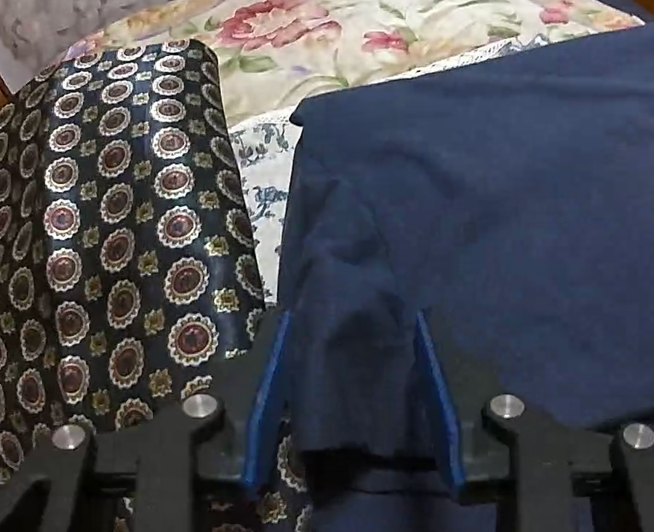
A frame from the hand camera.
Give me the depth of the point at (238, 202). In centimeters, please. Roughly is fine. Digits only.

16

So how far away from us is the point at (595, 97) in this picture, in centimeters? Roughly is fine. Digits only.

23

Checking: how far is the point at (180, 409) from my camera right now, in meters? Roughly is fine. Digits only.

0.08

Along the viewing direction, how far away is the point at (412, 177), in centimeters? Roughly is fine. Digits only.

21

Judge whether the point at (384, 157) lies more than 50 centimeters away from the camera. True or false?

false

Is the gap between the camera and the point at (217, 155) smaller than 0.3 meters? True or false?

true

